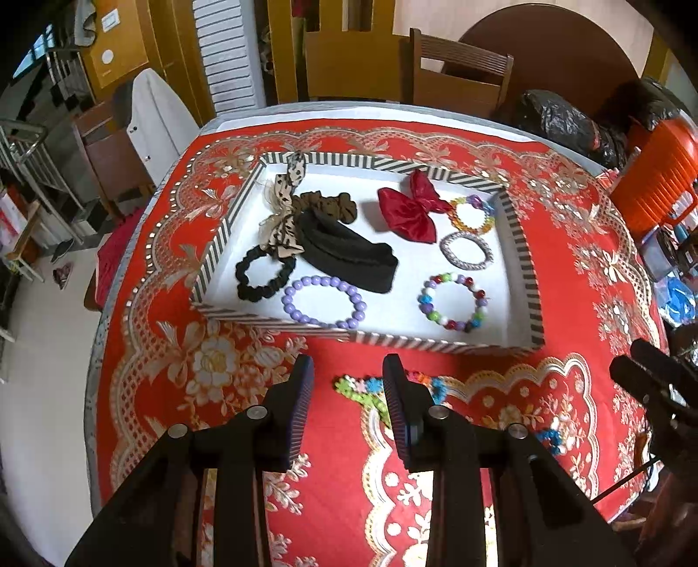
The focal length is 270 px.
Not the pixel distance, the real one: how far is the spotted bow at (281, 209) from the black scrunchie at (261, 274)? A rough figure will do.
80 mm
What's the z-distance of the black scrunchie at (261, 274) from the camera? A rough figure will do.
265 mm
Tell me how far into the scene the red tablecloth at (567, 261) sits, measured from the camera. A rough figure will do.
294 mm
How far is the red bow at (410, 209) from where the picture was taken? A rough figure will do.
282 mm
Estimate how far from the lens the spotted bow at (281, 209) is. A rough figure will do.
287 mm
